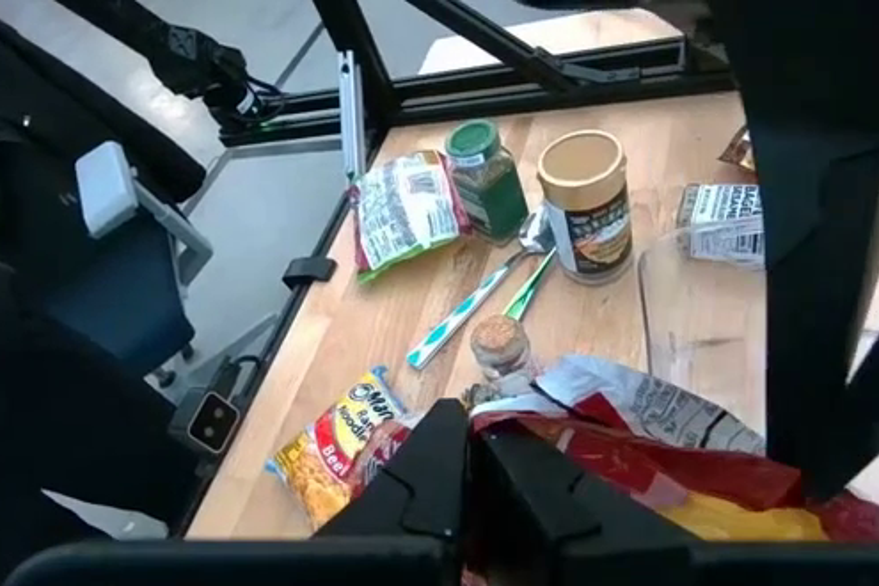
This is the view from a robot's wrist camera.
Q: What width must the gripper clear to close on the spice jar at pixel (483,167)?
Options: 4.9 cm | 8.5 cm | 2.8 cm | 1.6 cm
A: 4.9 cm
Q: Let me know the length of the tan can at pixel (583,162).
Options: 11.7 cm | 7.5 cm | 18.3 cm
A: 11.7 cm
Q: width of the tan can at pixel (583,162)?
Options: 5.7 cm | 9.6 cm | 15.9 cm | 3.4 cm
A: 5.7 cm
Q: Find the distance between the spice jar at pixel (483,167) and the camera.
Options: 46.2 cm | 13.9 cm | 25.3 cm | 84.3 cm
A: 46.2 cm
Q: I'd like the real length of the spice jar at pixel (483,167), please.
Options: 5.3 cm | 10.8 cm | 2.6 cm | 21.9 cm
A: 10.8 cm
Q: Figure out whether the packet at pixel (412,219) or the tan can at pixel (583,162) is nearer the camera.
Options: the tan can | the packet
A: the tan can
